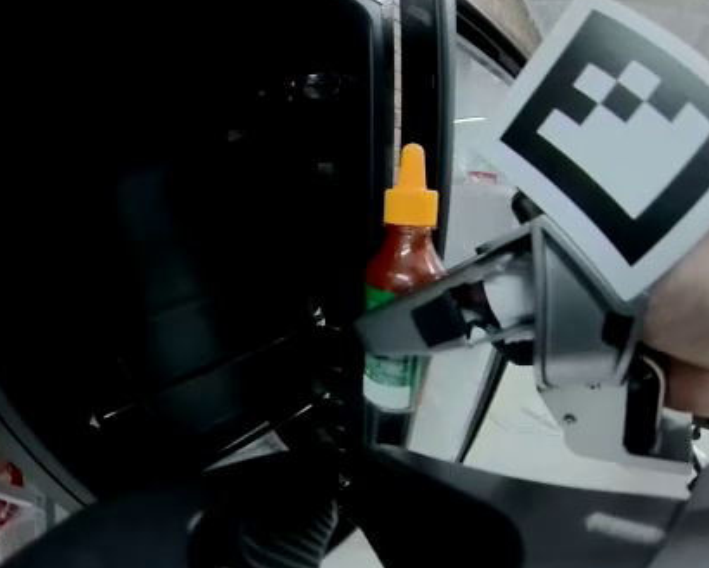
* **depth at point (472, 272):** 98 millimetres
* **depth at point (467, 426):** 622 millimetres
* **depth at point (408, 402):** 180 millimetres
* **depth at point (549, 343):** 69 millimetres
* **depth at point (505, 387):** 1064 millimetres
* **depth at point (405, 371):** 169 millimetres
